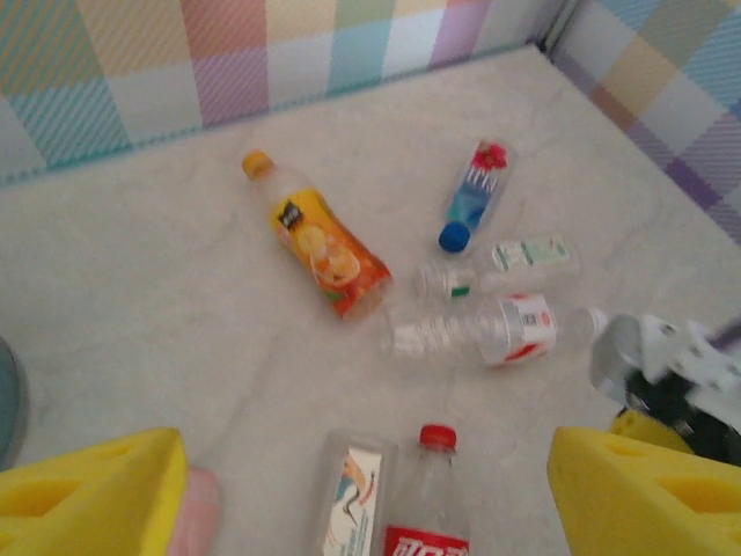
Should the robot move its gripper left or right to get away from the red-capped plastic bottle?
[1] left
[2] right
[1] left
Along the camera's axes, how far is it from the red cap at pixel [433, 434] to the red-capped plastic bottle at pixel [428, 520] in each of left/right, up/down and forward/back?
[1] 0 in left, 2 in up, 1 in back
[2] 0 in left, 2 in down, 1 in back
[2] 0 in left, 2 in down, 1 in back
